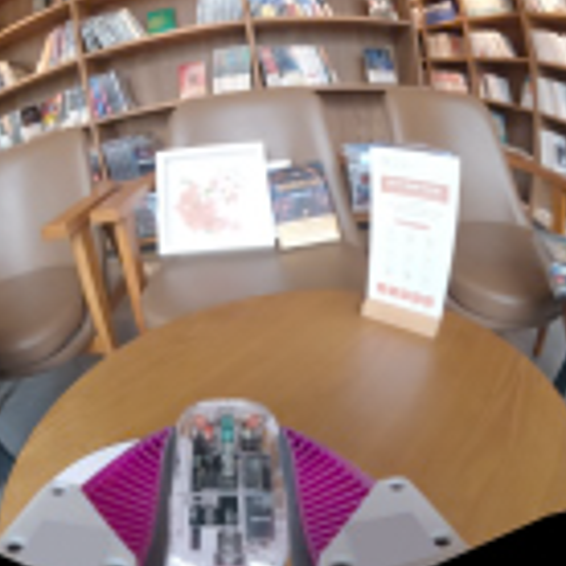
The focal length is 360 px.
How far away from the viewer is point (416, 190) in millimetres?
376

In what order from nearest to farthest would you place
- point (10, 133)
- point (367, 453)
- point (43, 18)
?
point (367, 453)
point (43, 18)
point (10, 133)

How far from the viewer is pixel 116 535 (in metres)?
0.066

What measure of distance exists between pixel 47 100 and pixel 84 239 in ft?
5.314

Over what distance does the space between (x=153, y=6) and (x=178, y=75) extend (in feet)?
1.633

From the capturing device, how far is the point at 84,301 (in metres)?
0.793

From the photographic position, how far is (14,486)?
24.0cm

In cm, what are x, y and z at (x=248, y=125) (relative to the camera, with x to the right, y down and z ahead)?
(-8.8, -45.3, 95.7)

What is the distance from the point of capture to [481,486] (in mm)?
245

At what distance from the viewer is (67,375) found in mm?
1158

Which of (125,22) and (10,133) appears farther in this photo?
(10,133)

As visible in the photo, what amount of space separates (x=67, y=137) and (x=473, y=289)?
1195 millimetres

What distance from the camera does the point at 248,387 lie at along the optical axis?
379 mm

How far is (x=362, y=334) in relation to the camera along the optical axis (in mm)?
448

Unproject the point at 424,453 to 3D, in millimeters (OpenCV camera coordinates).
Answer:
(138, 155, 289)

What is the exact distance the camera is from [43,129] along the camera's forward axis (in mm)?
1649

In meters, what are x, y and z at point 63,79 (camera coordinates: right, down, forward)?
(-1.277, -1.273, 1.620)

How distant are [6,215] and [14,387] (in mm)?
691

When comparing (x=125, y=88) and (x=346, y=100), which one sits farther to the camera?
(x=346, y=100)

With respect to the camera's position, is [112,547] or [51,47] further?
[51,47]

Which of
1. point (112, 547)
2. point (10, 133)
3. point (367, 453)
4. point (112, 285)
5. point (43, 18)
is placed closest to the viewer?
point (112, 547)

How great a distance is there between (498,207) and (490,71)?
2.320m

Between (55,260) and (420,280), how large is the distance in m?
1.020
